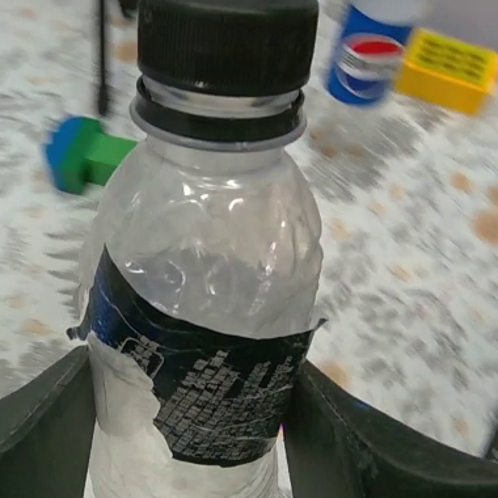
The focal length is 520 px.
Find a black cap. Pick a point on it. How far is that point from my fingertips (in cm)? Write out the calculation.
Where the fingertips would meet: pixel (189, 362), depth ≈ 14.9 cm
Black cap: pixel (223, 38), depth ≈ 7.6 cm
Forward = object depth − fingertip depth = 7.6 − 14.9 = -7.3 cm
Right of the fingertips ≈ 0.6 cm
Down from the fingertips ≈ -5.7 cm
Straight-line distance = √(forward² + right² + down²) = √((-7.3)² + 0.6² + (-5.7)²) = 9.3 cm
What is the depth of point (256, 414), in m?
0.116
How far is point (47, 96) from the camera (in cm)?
51.8
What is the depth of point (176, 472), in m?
0.127
